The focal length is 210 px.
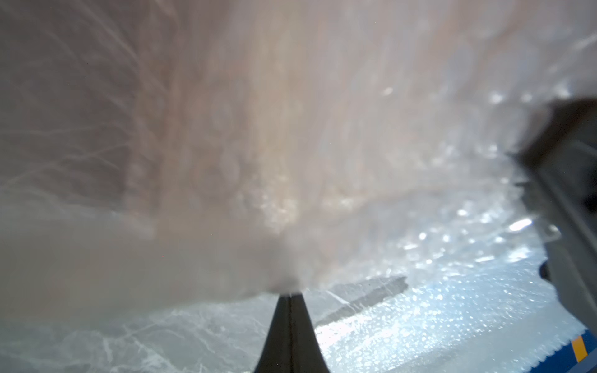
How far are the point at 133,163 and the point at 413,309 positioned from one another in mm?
224

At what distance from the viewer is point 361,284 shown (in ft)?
0.48

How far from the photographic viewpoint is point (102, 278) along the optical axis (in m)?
0.09

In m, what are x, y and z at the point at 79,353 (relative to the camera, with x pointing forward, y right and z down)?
(0.106, -0.108, 0.081)

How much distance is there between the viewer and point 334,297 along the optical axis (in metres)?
0.14

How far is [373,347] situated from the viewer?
0.646ft

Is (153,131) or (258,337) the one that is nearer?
(153,131)

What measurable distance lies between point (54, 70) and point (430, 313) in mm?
278

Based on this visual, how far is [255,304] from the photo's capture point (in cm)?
12.7

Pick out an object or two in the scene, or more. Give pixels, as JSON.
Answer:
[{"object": "wrap", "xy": [291, 161]}]

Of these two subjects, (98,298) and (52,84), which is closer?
(52,84)

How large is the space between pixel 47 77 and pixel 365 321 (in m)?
0.22

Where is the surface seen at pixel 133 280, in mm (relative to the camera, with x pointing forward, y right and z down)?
(95, -72, 41)

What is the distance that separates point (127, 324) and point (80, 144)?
0.291ft

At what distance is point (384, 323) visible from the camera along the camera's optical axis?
0.595 ft

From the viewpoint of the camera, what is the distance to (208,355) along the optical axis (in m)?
0.14

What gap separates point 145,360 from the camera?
0.12 meters
